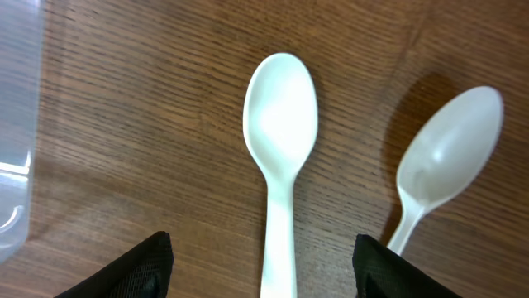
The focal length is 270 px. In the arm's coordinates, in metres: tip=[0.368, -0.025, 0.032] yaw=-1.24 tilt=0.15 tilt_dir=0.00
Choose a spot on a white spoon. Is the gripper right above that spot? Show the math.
White spoon: pixel (281, 116)
Spot straight below the gripper: (257, 192)
Offset right in the picture ≈ 0.010 m
Offset up in the picture ≈ 0.040 m
Picture right, in the arm's axes = (cos(yaw), sin(yaw)) = (cos(-1.24), sin(-1.24)) = (0.325, -0.946)
Picture up, in the arm's axes = (-sin(yaw), cos(yaw)) = (0.946, 0.325)
Move = offset right × picture right + offset up × picture up = 0.010 × (0.325, -0.946) + 0.040 × (0.946, 0.325) = (0.041, 0.004) m
Goal = tip + move = (0.368, -0.025) + (0.041, 0.004) = (0.409, -0.021) m
Distance to move = √(0.041² + 0.004²) = 0.041 m
Lined up (within 0.02 m)? 0.041 ≥ 0.02, so no
